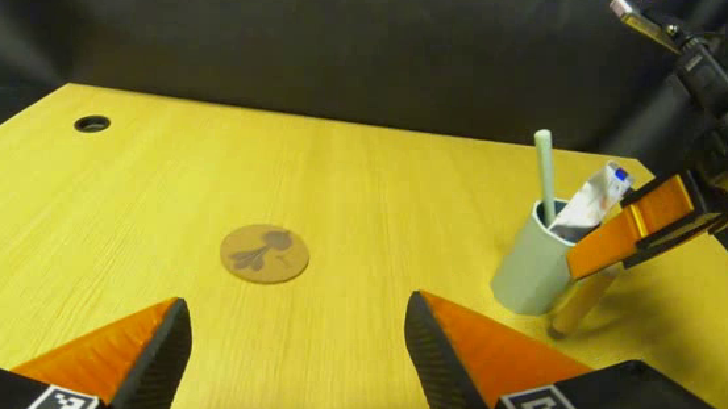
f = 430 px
Is the spot at [307, 389] at a shallower depth than the spot at [346, 190]? Reply YES or NO.
YES
Is the spot at [84, 187] less than 220 millimeters away from where the picture was taken? Reply YES or NO.
NO
Does the gap between the lens and the spot at [66, 282] exceed 200 millimeters? Reply YES or NO.
YES
